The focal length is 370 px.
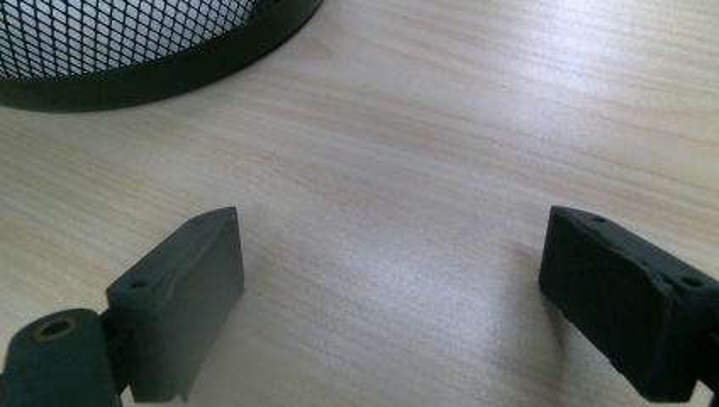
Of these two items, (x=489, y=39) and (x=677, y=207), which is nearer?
(x=677, y=207)

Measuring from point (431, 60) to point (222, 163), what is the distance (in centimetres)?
10.8

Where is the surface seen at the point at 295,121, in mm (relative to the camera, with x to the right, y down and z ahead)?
(-27, -36, 160)

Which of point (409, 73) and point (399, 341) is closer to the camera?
point (399, 341)

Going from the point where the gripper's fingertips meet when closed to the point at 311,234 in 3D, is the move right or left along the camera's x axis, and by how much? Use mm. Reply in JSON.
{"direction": "left", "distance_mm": 26}

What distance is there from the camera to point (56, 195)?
14.6 cm

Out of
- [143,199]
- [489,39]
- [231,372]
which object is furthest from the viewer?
[489,39]

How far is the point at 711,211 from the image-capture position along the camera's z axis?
0.136 metres

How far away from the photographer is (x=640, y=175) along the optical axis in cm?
14.4

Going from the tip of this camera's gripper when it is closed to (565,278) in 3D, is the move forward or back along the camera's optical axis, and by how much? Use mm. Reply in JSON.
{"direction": "back", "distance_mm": 23}

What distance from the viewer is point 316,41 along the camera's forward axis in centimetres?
18.5

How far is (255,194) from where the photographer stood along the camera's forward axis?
0.144m

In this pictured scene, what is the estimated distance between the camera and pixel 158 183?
0.483 ft

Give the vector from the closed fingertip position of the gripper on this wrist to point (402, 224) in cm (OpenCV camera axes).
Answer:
(0.7, -0.1, 2.4)

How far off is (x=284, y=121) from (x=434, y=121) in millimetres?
66

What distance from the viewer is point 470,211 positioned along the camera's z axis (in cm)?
13.8

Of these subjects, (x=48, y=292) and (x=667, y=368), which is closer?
(x=667, y=368)

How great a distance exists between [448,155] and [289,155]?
0.065 meters

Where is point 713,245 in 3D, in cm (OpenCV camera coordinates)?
(12.6, 1.4, 13.0)

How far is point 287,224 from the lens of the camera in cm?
13.7

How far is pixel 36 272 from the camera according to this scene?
5.16 inches

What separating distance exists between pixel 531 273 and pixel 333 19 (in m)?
0.157

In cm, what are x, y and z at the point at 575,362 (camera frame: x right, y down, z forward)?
(6.1, 4.4, 10.2)

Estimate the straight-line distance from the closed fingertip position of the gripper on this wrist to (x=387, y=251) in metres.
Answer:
0.021

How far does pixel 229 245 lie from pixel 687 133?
0.186 m

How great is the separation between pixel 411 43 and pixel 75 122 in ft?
0.527

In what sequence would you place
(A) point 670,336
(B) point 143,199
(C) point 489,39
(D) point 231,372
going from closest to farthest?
(A) point 670,336, (D) point 231,372, (B) point 143,199, (C) point 489,39
